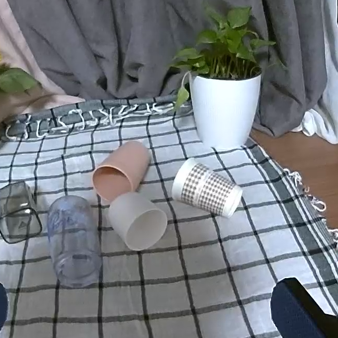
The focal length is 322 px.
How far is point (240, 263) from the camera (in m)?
0.414
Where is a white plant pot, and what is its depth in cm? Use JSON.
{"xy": [225, 108], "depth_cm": 55.8}
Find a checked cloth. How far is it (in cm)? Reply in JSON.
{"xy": [145, 325], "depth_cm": 36.0}
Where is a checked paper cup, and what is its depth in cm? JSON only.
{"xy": [207, 188], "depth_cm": 46.3}
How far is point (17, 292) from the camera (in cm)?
41.1
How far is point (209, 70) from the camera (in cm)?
54.6
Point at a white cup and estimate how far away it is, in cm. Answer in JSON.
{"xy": [138, 220], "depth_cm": 42.1}
